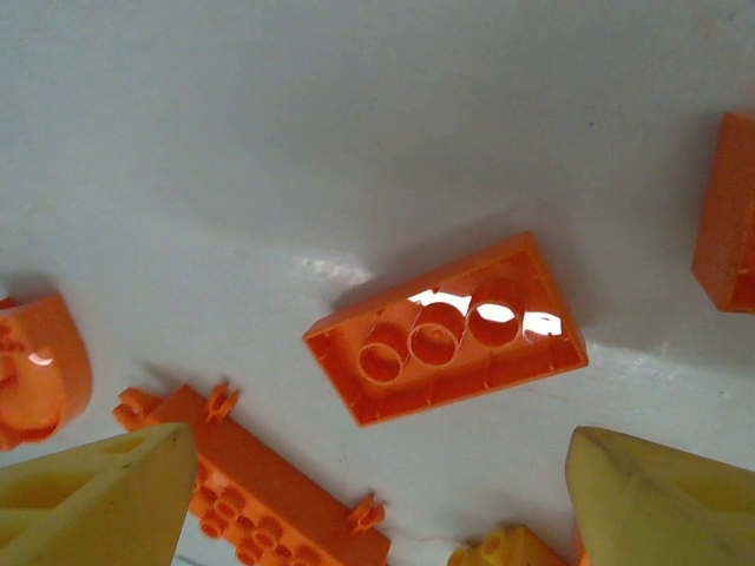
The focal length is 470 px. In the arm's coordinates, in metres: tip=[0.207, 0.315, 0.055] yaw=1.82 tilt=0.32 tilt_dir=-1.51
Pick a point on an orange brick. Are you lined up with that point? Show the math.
Orange brick: pixel (448, 342)
Going straight down, the gripper lands at: (418, 368)
Error right in the picture ≈ 0.007 m
Error up in the picture ≈ 0.010 m
Picture right, in the arm's axes = (cos(yaw), sin(yaw)) = (cos(1.82), sin(1.82)) = (-0.247, 0.969)
Picture up, in the arm's axes = (-sin(yaw), cos(yaw)) = (-0.969, -0.247)
Move = error right × picture right + error up × picture up = 0.007 × (-0.247, 0.969) + 0.010 × (-0.969, -0.247) = (-0.011, 0.004) m
Goal = tip + move = (0.207, 0.315) + (-0.011, 0.004) = (0.196, 0.319) m
Length of the move = √((-0.011)² + 0.004²) = 0.012 m
Lined up (within 0.02 m)? 0.012 < 0.02, so yes
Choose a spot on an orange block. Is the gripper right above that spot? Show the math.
Orange block: pixel (726, 212)
Going straight down, the gripper lands at: (418, 368)
Error right in the picture ≈ 0.055 m
Error up in the picture ≈ 0.048 m
Picture right, in the arm's axes = (cos(yaw), sin(yaw)) = (cos(1.82), sin(1.82)) = (-0.247, 0.969)
Picture up, in the arm's axes = (-sin(yaw), cos(yaw)) = (-0.969, -0.247)
Move = error right × picture right + error up × picture up = 0.055 × (-0.247, 0.969) + 0.048 × (-0.969, -0.247) = (-0.060, 0.041) m
Goal = tip + move = (0.207, 0.315) + (-0.060, 0.041) = (0.147, 0.356) m
Length of the move = √((-0.060)² + 0.041²) = 0.073 m
Lined up (within 0.02 m)? 0.073 ≥ 0.02, so no
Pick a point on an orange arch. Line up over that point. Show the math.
Orange arch: pixel (35, 372)
Going straight down, the gripper lands at: (418, 368)
Error right in the picture ≈ -0.146 m
Error up in the picture ≈ -0.032 m
Picture right, in the arm's axes = (cos(yaw), sin(yaw)) = (cos(1.82), sin(1.82)) = (-0.247, 0.969)
Picture up, in the arm's axes = (-sin(yaw), cos(yaw)) = (-0.969, -0.247)
Move = error right × picture right + error up × picture up = -0.146 × (-0.247, 0.969) + (-0.032) × (-0.969, -0.247) = (0.067, -0.134) m
Goal = tip + move = (0.207, 0.315) + (0.067, -0.134) = (0.274, 0.181) m
Length of the move = √(0.067² + (-0.134)²) = 0.150 m
Lined up to begin with (within 0.02 m)? 0.150 ≥ 0.02, so no
